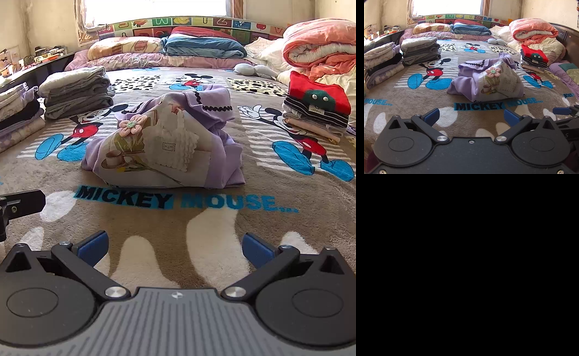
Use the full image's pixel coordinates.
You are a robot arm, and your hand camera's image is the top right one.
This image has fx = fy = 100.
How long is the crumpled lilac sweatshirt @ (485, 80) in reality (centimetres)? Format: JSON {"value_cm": 22.5}
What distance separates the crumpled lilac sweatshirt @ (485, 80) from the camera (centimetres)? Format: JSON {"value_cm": 27.3}
